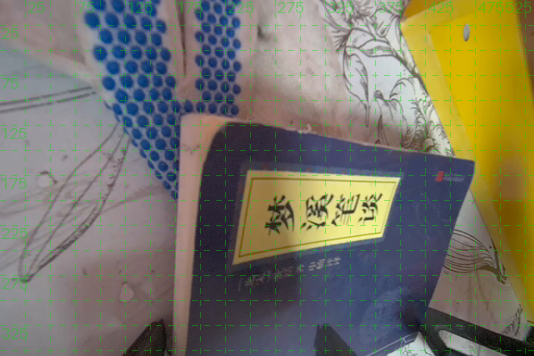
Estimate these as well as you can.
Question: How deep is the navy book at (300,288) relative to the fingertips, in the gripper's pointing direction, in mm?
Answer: 16 millimetres

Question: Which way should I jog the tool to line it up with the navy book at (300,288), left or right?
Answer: right

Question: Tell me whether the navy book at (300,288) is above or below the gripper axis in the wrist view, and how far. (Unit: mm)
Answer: up by 9 millimetres

